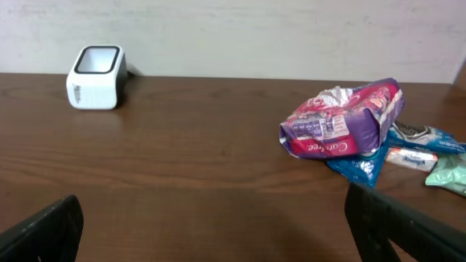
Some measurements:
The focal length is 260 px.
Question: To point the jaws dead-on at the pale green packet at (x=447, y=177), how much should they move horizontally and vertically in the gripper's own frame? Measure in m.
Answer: 0.289 m to the right, 0.125 m down.

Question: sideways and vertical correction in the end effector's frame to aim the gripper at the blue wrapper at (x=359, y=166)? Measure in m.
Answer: 0.191 m to the right, 0.122 m down.

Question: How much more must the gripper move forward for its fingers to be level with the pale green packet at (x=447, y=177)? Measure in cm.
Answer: 18.4 cm.

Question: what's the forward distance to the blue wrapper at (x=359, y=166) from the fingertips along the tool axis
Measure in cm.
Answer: 20.0 cm.

